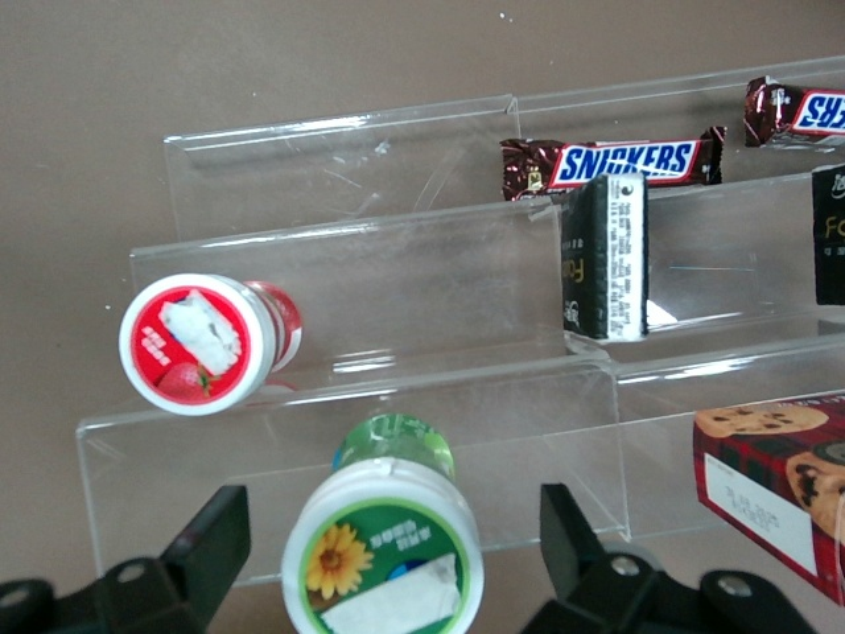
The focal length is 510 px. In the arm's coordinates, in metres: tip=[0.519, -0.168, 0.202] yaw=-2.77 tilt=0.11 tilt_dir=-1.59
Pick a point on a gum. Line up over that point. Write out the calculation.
Gum: at (383, 548)
Spot straight below the gripper: (396, 492)
Gap right in the image ≈ -0.004 m
Gap up in the image ≈ -0.007 m
Image right, in the arm's axes = (cos(yaw), sin(yaw)) = (cos(-2.77), sin(-2.77)) = (-0.932, -0.363)
Image up, in the arm's axes = (-sin(yaw), cos(yaw)) = (0.363, -0.932)
Move = gap right × image right + gap up × image up = -0.004 × (-0.932, -0.363) + (-0.007) × (0.363, -0.932) = (0.001, 0.008) m
Target = tip + move = (0.519, -0.168) + (0.001, 0.008) = (0.520, -0.160) m
Distance to move = √(0.001² + 0.008²) = 0.008 m
Lined up before the move (within 0.02 m)? 0.008 < 0.02, so yes
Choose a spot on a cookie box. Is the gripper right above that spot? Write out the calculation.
Cookie box: at (779, 482)
Spot straight below the gripper: (396, 492)
Gap right in the image ≈ 0.124 m
Gap up in the image ≈ -0.003 m
Image right, in the arm's axes = (cos(yaw), sin(yaw)) = (cos(-2.77), sin(-2.77)) = (-0.932, -0.363)
Image up, in the arm's axes = (-sin(yaw), cos(yaw)) = (0.363, -0.932)
Move = gap right × image right + gap up × image up = 0.124 × (-0.932, -0.363) + (-0.003) × (0.363, -0.932) = (-0.117, -0.042) m
Target = tip + move = (0.519, -0.168) + (-0.117, -0.042) = (0.402, -0.210) m
Distance to move = √((-0.117)² + (-0.042)²) = 0.124 m
Lined up (within 0.02 m)? 0.124 ≥ 0.02, so no
